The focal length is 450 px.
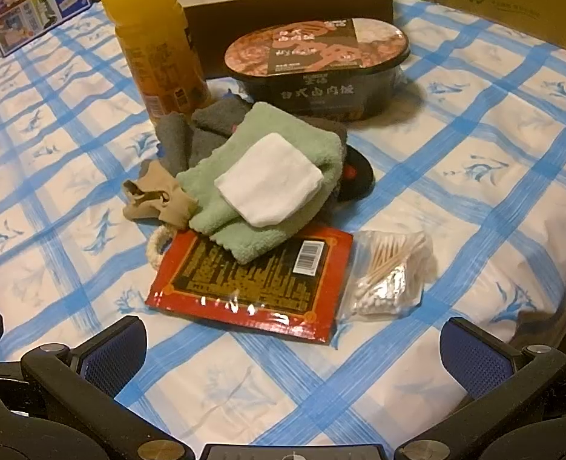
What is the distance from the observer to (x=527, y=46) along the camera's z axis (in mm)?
564

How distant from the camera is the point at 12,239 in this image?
47.5cm

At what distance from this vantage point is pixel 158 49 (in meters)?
0.471

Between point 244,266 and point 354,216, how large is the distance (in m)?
0.116

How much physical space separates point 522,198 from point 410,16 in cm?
43.1

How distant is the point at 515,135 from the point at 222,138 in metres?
0.334

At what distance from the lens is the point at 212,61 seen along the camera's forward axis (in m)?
0.603

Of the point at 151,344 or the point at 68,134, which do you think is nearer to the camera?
the point at 151,344

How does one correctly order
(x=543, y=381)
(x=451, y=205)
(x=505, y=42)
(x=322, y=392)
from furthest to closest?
(x=505, y=42) > (x=451, y=205) > (x=322, y=392) > (x=543, y=381)

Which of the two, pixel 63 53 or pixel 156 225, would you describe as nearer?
pixel 156 225

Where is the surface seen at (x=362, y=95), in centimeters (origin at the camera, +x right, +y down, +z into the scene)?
(8.8, -14.8, 48.2)

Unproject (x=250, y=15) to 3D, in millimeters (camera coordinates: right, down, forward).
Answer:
(-43, -279, 544)

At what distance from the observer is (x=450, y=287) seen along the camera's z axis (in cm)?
35.1

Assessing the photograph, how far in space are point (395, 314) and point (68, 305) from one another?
303mm

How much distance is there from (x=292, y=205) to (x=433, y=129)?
22.2 centimetres

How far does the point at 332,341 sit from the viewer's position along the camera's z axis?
0.337 m

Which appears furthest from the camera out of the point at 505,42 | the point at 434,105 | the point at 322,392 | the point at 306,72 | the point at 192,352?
the point at 505,42

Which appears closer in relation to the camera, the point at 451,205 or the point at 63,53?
the point at 451,205

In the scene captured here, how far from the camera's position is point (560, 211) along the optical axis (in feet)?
1.243

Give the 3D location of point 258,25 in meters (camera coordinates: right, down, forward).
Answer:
(-0.033, -0.269, 0.555)

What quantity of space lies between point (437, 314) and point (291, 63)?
294 millimetres

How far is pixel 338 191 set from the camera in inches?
16.74

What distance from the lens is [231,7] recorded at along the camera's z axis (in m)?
0.538
